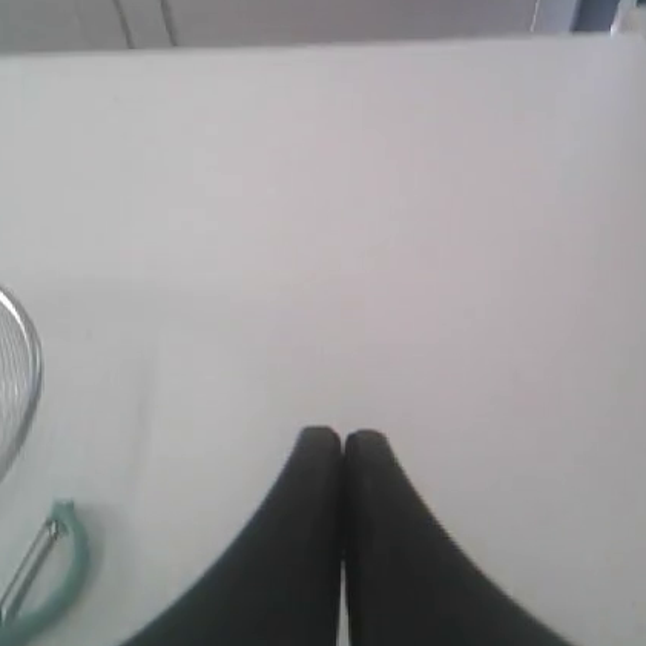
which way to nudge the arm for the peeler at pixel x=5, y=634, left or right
For the peeler at pixel x=5, y=634, it's left.
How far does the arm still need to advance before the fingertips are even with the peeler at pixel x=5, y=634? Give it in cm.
Still 18.8 cm.
